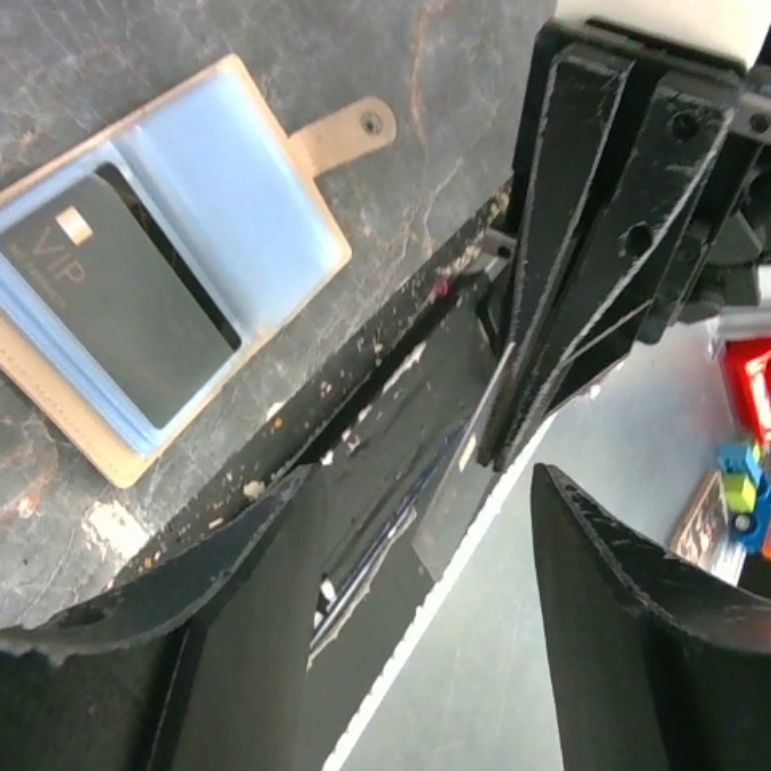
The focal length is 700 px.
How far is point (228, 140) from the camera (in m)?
0.284
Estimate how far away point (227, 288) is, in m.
0.287
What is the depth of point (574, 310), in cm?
20.8
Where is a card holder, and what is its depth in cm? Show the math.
Position in the image: (163, 244)
Endpoints: (95, 137), (282, 327)
Size in the image = sqrt((282 - 95)^2 + (327 - 137)^2) = 267 px
True size ≈ 10.2 cm
Depth = focal length * true size / size in the image = 700 * 10.2 / 267 = 26.7 cm
